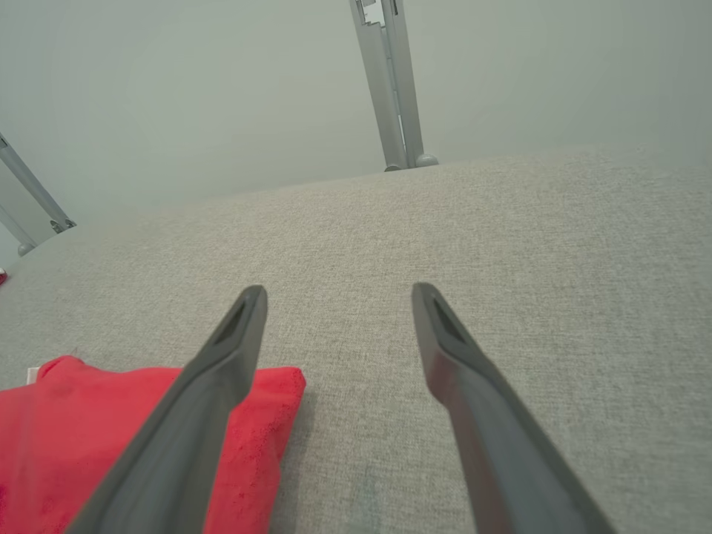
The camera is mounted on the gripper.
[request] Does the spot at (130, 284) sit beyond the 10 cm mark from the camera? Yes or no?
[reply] Yes
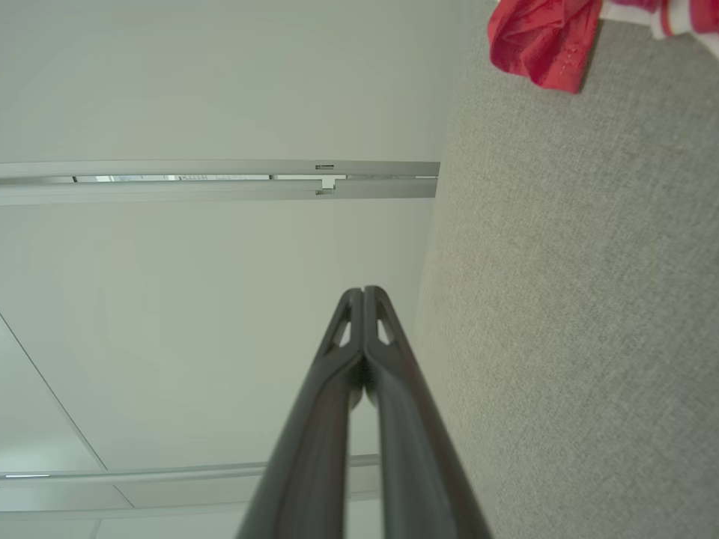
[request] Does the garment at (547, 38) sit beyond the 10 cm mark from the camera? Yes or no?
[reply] Yes
